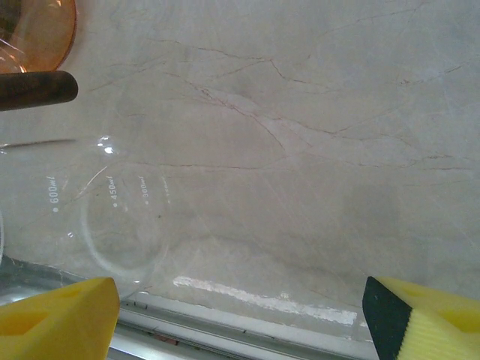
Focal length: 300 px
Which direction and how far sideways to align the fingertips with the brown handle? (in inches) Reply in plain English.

Roughly 5.0 inches to the left.

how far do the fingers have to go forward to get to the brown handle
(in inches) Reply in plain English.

5.1 inches more.

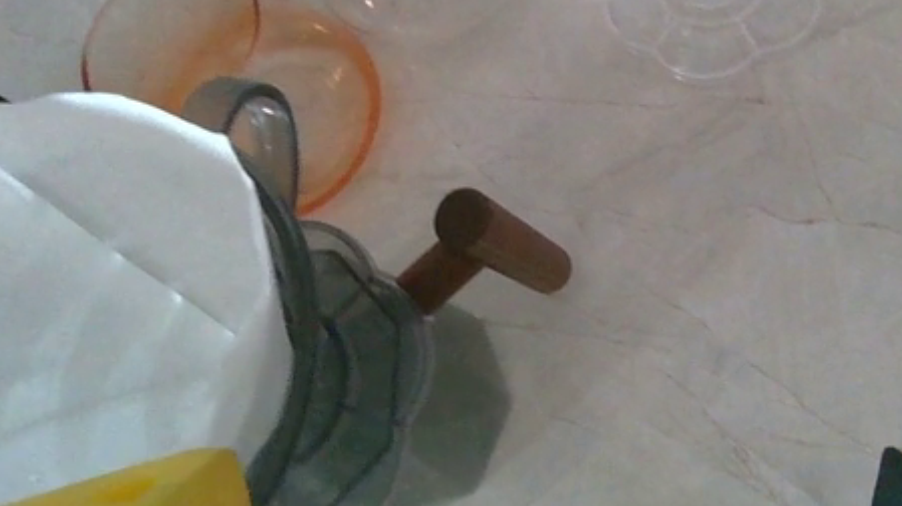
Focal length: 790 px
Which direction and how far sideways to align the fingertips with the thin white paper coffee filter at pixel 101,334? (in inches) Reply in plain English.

Roughly 4.1 inches to the left.

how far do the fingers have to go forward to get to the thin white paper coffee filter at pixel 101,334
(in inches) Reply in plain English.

3.1 inches more.

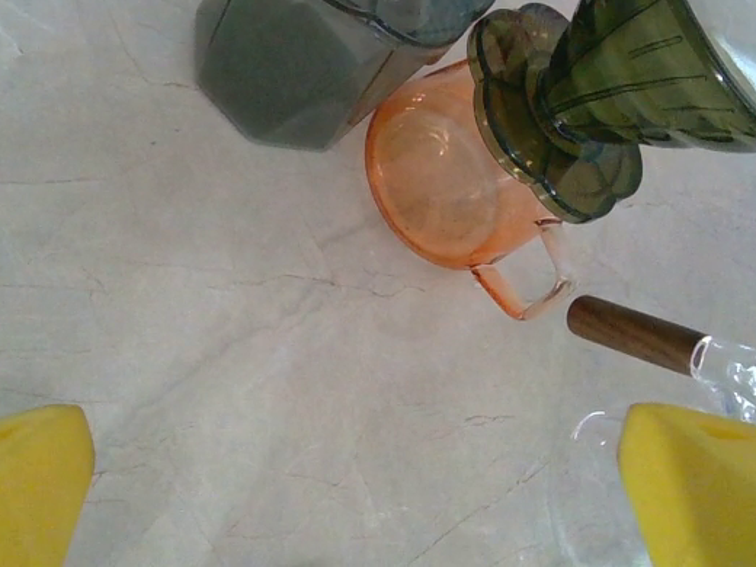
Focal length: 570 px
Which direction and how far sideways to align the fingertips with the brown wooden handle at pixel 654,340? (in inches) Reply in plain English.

Roughly 5.4 inches to the right.

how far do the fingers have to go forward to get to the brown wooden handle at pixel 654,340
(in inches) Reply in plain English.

5.4 inches more.

